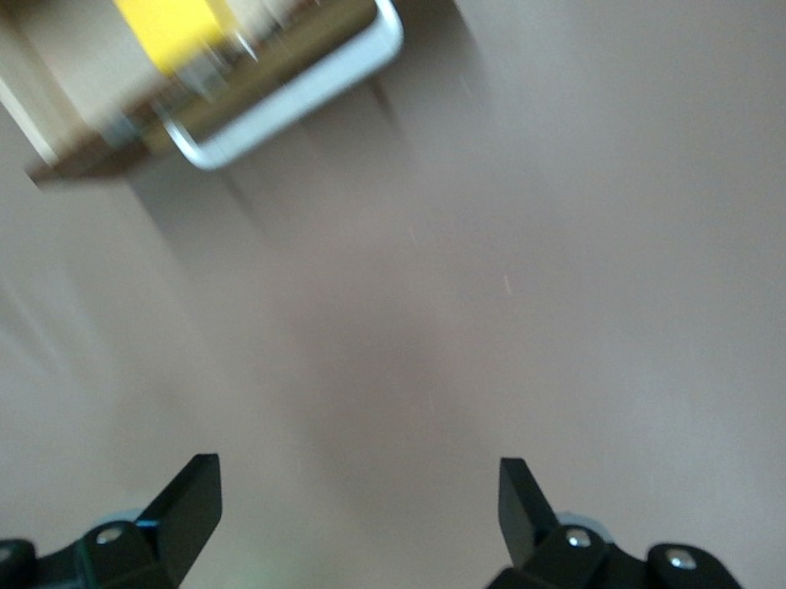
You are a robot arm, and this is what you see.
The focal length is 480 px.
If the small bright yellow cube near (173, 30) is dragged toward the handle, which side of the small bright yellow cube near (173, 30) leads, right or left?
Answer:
Right
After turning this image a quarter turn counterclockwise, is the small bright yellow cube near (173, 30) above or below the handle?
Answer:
Below
